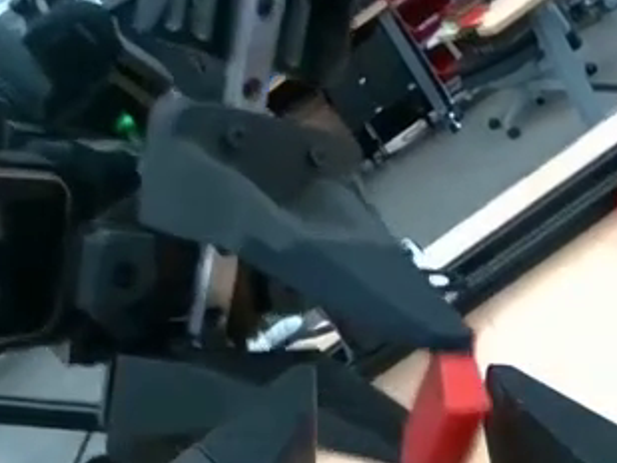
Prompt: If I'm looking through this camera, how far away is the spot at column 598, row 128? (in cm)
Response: 70.3 cm

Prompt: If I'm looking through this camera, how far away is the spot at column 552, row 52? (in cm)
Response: 262.8 cm

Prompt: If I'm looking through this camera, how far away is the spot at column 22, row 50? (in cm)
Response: 22.0 cm

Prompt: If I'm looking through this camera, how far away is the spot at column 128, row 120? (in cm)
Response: 27.2 cm

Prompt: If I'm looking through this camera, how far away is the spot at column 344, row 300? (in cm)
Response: 12.5 cm

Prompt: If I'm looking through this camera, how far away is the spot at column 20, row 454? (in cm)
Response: 58.3 cm

